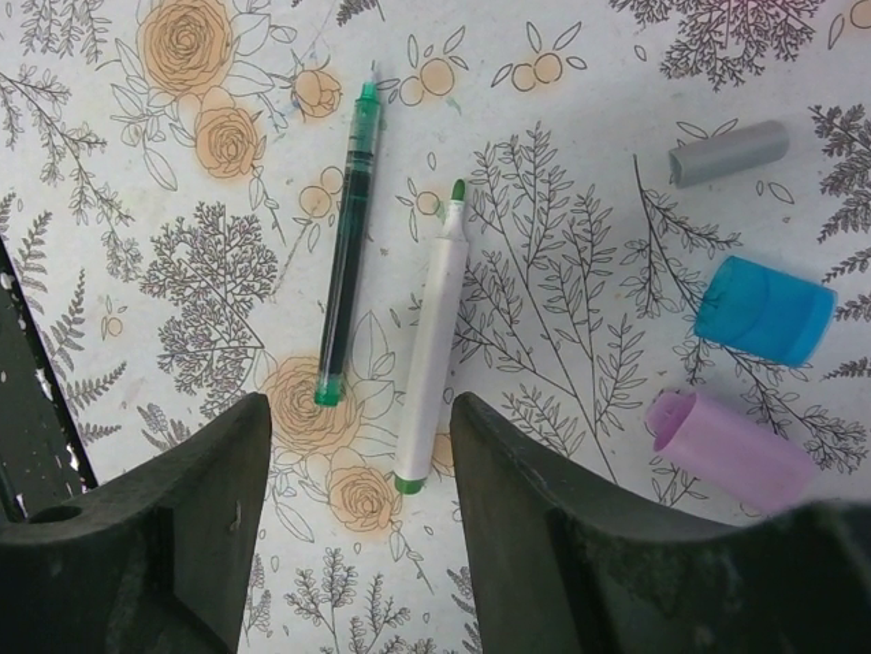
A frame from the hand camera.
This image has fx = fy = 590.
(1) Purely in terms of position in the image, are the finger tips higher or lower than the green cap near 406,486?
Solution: The finger tips are higher in the image.
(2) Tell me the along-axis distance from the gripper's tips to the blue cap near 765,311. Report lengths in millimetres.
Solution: Along the tool axis, the blue cap near 765,311 sits beyond the tool tip by 36mm.
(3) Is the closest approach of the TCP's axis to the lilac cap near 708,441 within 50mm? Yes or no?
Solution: No
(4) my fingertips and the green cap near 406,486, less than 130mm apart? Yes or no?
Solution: Yes
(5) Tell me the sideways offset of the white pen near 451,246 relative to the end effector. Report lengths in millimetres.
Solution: Lining my fingers up with the white pen takes a sideways move of 31mm right.
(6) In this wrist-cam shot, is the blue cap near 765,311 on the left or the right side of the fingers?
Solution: The blue cap near 765,311 is positioned to the gripper's right.
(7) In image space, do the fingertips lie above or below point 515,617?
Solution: The fingertips appear above point 515,617 in the camera image.
